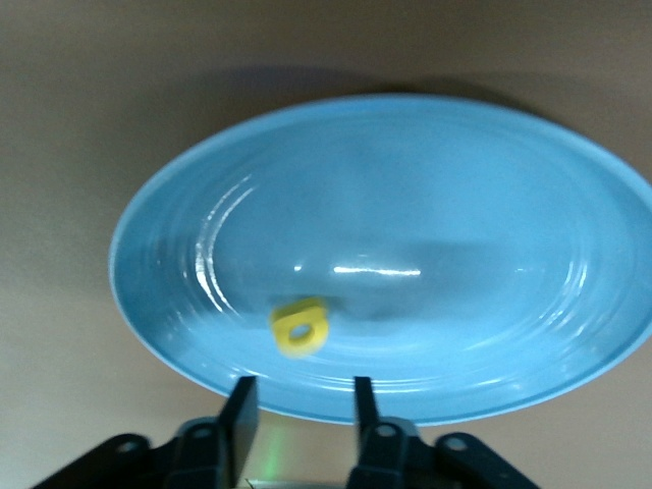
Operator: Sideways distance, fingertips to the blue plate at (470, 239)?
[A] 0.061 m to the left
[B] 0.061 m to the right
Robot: [B]
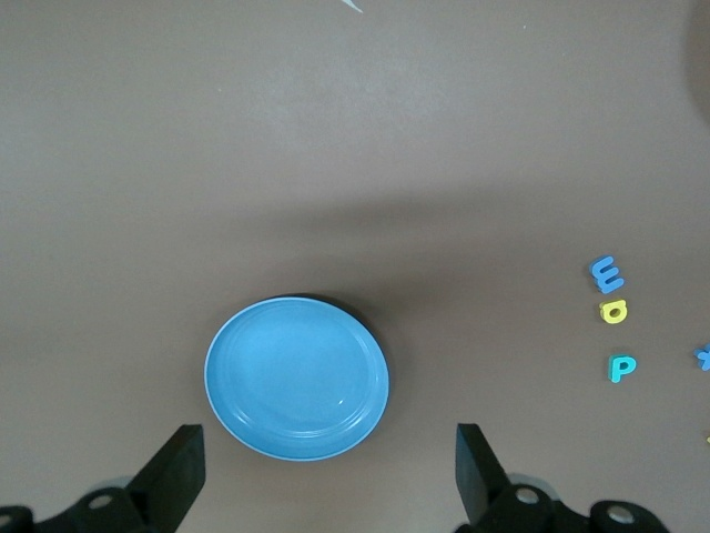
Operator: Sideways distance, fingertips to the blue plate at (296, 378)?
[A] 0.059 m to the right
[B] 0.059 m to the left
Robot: [B]
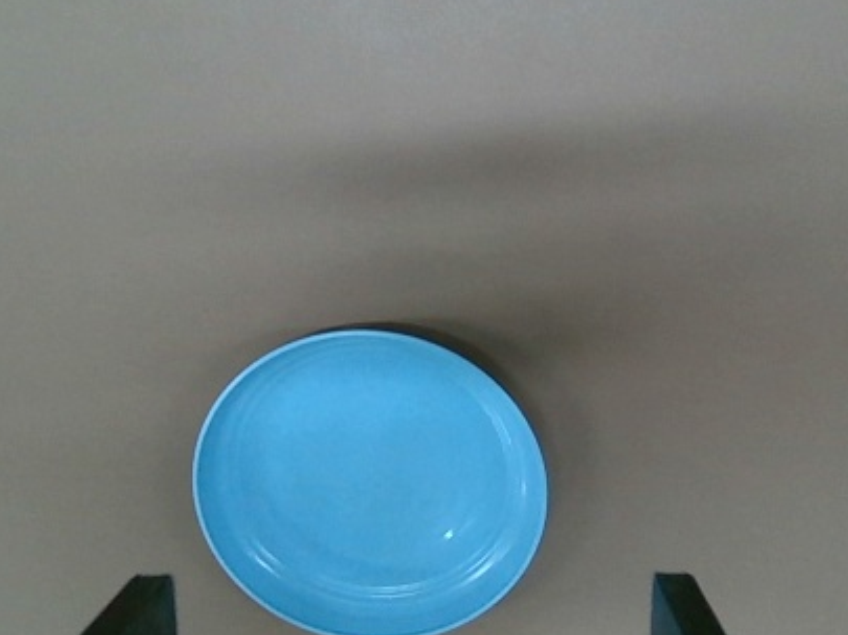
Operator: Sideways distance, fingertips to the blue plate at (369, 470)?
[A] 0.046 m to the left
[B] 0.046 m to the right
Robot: [A]
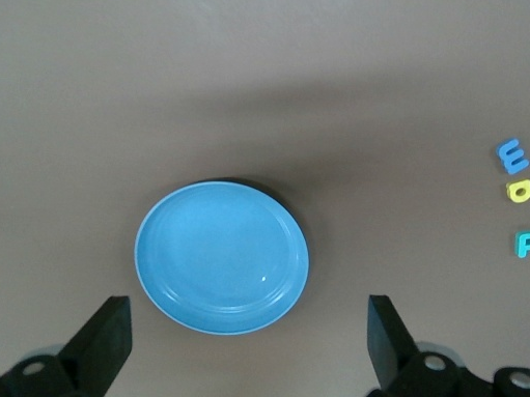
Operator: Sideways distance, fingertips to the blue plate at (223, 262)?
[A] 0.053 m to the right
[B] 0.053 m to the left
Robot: [B]
